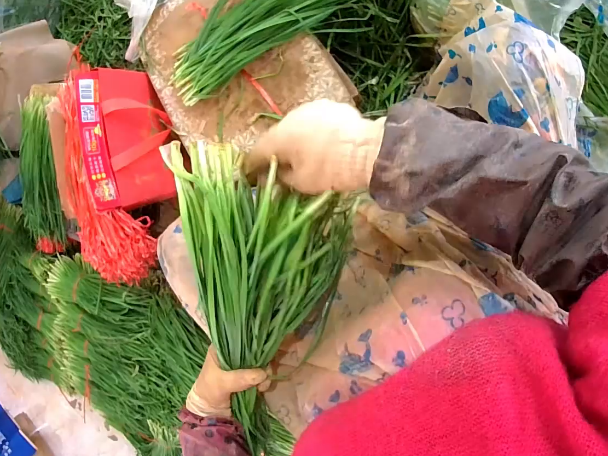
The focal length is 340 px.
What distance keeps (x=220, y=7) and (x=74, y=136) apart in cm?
36.5

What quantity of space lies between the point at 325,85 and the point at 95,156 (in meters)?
0.42

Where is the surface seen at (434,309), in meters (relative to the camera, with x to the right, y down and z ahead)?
(0.113, 0.070, 0.269)

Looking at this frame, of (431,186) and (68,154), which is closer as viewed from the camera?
(431,186)

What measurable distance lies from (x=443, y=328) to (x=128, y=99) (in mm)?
655

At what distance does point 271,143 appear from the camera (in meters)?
0.28

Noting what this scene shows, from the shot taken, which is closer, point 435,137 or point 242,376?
point 435,137

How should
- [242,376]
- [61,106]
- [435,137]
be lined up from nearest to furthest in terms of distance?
[435,137]
[242,376]
[61,106]

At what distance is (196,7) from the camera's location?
0.53m

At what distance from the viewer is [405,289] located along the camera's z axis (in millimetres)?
309

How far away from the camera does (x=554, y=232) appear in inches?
7.09

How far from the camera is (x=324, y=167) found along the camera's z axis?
266 millimetres

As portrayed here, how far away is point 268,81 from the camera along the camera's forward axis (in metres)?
0.55

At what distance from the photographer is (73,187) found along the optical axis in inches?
21.49

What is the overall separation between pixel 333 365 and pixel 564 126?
0.36 metres

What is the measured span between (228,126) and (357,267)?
364mm

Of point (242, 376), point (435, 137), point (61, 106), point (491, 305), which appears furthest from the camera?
point (61, 106)

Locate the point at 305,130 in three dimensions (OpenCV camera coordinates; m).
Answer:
(0.001, -0.080, 0.266)

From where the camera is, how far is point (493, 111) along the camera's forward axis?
0.32 m

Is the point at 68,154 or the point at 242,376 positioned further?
the point at 68,154

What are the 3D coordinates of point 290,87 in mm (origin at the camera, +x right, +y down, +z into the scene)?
(-24, -242, 542)

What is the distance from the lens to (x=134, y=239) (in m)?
0.55

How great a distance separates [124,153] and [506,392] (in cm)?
64.7
